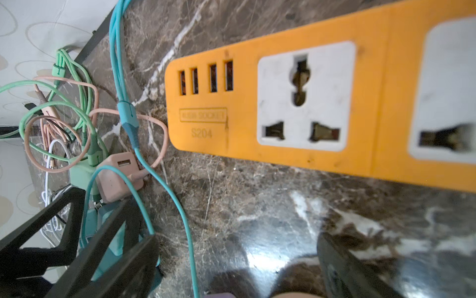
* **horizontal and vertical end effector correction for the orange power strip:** Right: 1.5 inches, then up: 3.0 inches
